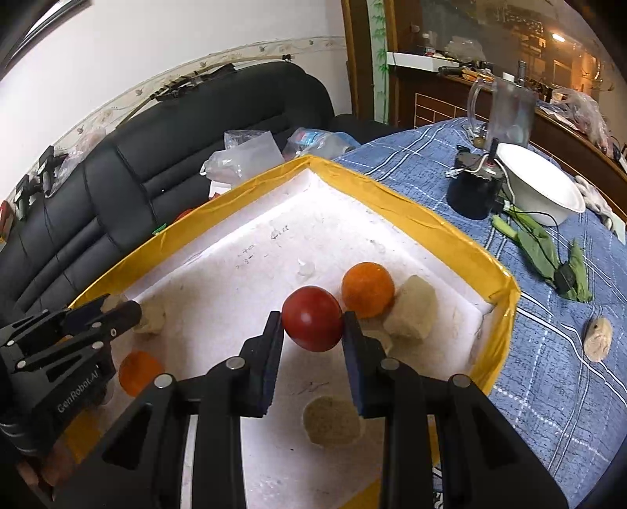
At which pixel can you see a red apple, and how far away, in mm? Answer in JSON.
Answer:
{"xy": [312, 318], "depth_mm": 99}

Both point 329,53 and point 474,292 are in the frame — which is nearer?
point 474,292

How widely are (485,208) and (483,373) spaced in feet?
0.533

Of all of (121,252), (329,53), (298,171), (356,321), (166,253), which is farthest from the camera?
(329,53)

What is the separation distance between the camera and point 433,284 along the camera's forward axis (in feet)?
0.505

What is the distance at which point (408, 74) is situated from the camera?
640mm

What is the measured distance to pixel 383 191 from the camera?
6.75 inches

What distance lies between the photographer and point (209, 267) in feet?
0.595

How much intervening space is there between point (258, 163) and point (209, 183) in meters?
0.296

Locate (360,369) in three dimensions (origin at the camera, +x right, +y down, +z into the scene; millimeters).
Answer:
(17, 37, 73)

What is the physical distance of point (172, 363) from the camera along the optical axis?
133 millimetres

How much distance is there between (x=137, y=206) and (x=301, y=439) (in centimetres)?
77.1

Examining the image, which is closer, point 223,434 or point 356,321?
point 223,434

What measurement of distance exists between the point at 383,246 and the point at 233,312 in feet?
0.392

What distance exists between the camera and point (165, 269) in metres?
0.174

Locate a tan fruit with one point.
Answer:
[598, 339]

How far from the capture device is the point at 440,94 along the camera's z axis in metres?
0.588

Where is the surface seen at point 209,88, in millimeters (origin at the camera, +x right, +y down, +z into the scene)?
(-346, -582, 618)

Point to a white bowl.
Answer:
(537, 184)

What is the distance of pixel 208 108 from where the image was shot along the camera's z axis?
635mm
